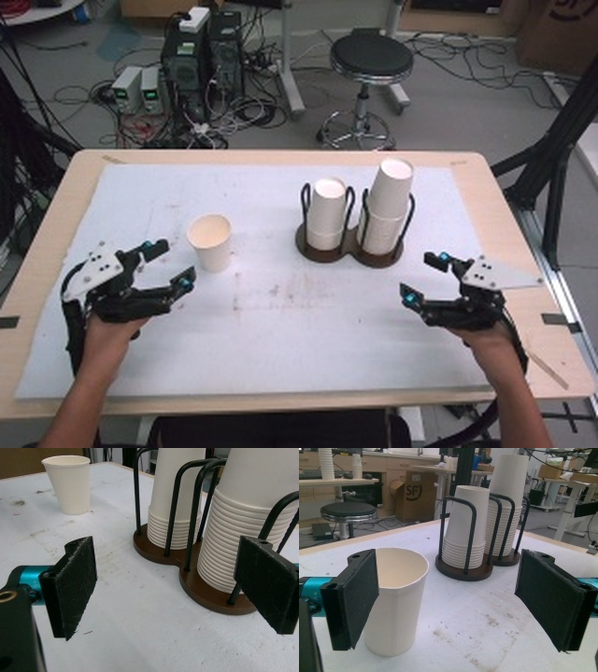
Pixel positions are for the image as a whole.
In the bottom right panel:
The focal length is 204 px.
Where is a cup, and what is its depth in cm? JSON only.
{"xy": [395, 599], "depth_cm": 16.2}
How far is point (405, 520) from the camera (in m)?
2.79
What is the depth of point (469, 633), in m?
0.24
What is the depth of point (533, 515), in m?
3.81
